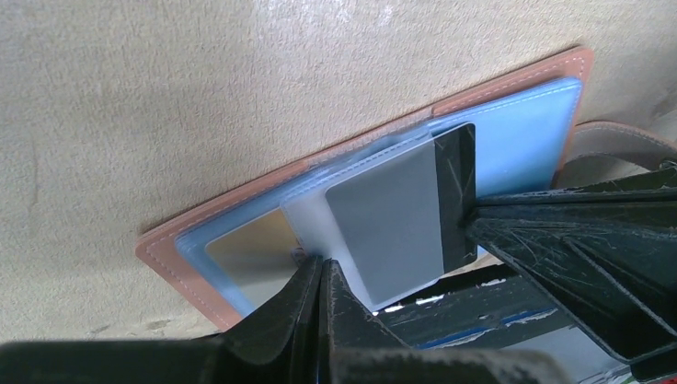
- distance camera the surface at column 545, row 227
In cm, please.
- 14.5cm
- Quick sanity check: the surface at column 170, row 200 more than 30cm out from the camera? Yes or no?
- no
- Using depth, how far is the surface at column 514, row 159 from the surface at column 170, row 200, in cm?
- 12.4cm
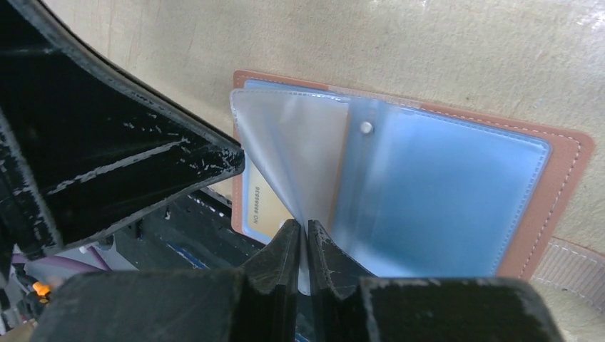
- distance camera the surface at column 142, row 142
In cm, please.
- 11.4cm
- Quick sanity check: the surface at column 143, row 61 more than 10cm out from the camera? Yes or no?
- yes
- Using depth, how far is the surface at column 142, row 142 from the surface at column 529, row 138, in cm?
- 14.2cm
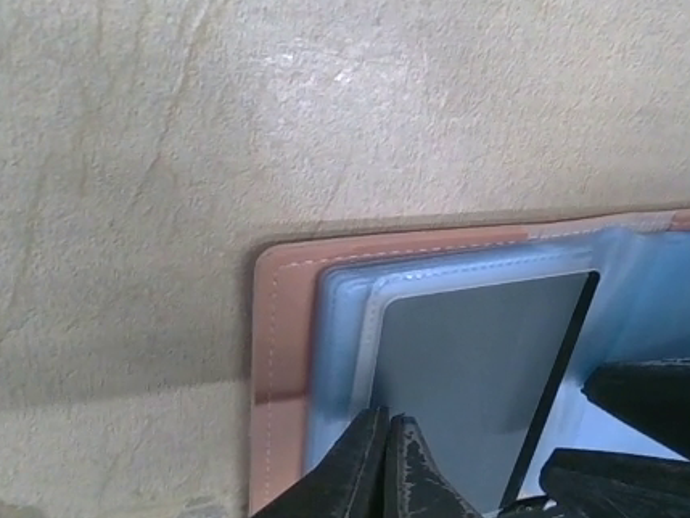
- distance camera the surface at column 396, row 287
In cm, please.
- 14.4cm
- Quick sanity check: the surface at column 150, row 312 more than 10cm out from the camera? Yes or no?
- yes
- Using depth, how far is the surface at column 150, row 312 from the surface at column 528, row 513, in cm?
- 14.1cm
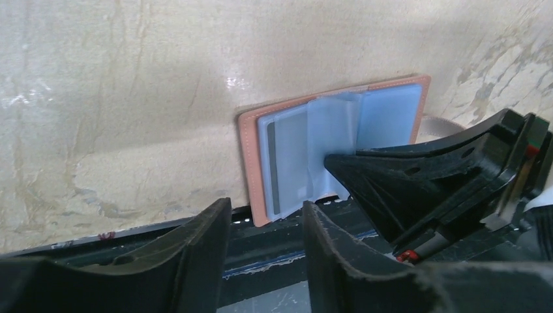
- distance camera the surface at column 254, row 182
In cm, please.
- 20.9cm
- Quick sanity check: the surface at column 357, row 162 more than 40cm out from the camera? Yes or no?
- no
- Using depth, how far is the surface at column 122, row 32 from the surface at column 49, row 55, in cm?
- 3.4cm
